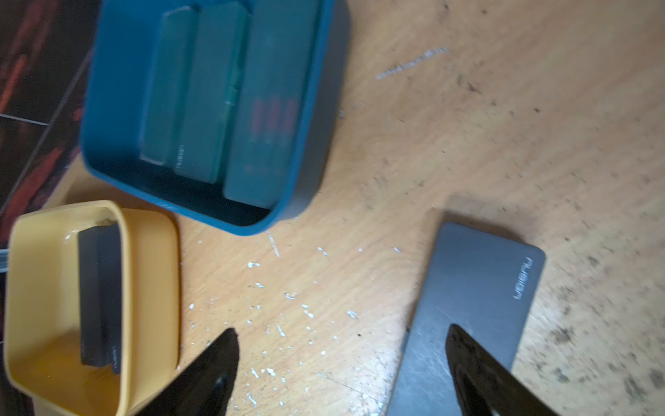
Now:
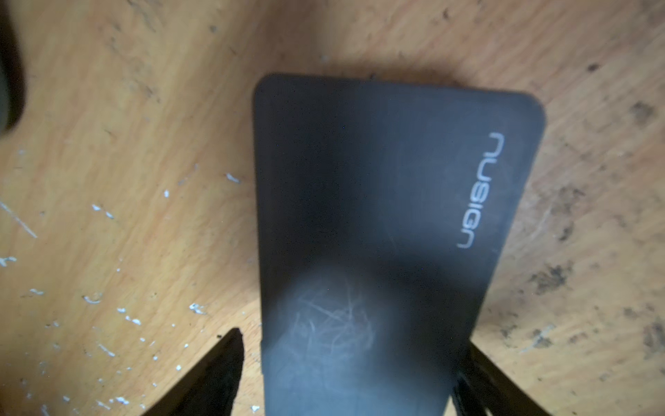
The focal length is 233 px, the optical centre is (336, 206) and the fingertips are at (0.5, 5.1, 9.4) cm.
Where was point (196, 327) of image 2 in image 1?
[347, 326]
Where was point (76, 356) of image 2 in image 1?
[257, 331]
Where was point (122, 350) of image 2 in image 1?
[291, 333]
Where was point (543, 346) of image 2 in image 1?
[563, 381]
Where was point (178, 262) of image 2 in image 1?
[352, 285]
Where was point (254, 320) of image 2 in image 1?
[385, 328]
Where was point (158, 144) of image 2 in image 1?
[365, 228]
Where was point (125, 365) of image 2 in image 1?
[287, 344]
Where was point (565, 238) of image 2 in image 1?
[567, 313]
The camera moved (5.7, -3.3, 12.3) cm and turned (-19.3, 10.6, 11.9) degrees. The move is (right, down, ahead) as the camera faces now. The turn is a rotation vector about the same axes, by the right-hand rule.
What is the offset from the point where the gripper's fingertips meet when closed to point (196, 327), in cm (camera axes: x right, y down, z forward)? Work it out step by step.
In image 1: (347, 326)
Lens distortion: small
With the camera's turn undone = (347, 326) rotated by (19.3, -10.6, -11.9) degrees = (319, 239)
Shift in x = 319 − 196 = 123 px
Pixels from centre = 319 − 336 = -17 px
Depth = (focal length × move right − pixels from centre × move ahead) ÷ shift = (233 × 5.7 − (-17) × 12.3) ÷ 123 = (1328.1 − (-209.1)) ÷ 123 = 1537.2 ÷ 123 = 12.5 cm
Right of the camera ≈ -7.5 cm
Down from the camera ≈ 6.1 cm
Offset = (right, down, depth) − fingertips = (-7.5, 6.1, 12.5) − (0.5, 5.1, 9.4) = (-8.0, 1.0, 3.1) cm
Between the fingers? no
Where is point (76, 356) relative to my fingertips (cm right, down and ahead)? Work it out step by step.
In image 1: (257, 331)
Lens distortion: small
With the camera's turn undone = (257, 331) rotated by (19.3, -10.6, -11.9) degrees = (238, 264)
Shift in x = 238 − 76 = 162 px
Pixels from centre = 238 − 336 = -98 px
Depth = (focal length × move right − pixels from centre × move ahead) ÷ shift = (233 × 5.7 − (-98) × 12.3) ÷ 162 = (1328.1 − (-1205.4)) ÷ 162 = 2533.5 ÷ 162 = 15.6 cm
Right of the camera ≈ -17.5 cm
Down from the camera ≈ 9.4 cm
Offset = (right, down, depth) − fingertips = (-17.5, 9.4, 15.6) − (0.5, 5.1, 9.4) = (-18.0, 4.3, 6.2) cm
Between the fingers? no
